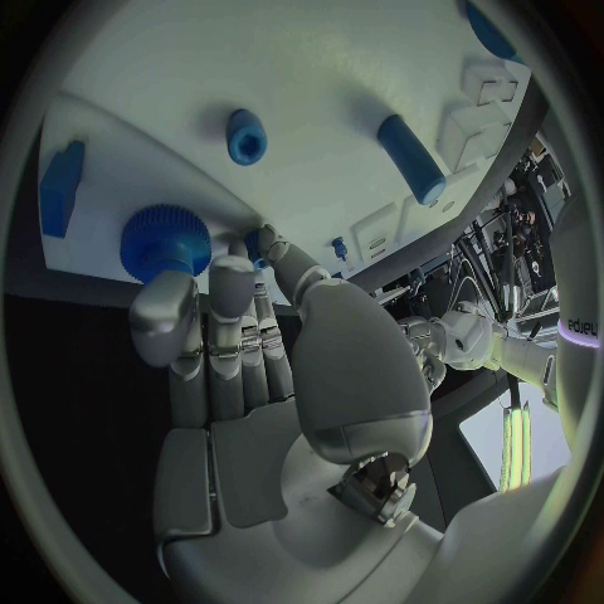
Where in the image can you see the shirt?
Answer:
I can't tell, because I don't see any shirt.
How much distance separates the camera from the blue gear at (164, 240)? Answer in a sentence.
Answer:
The camera is separated from the blue gear at (164, 240) by 7.4 cm.
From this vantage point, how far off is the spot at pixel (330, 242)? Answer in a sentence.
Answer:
Judging by eye, the spot at pixel (330, 242) is 17.8 cm from the camera.
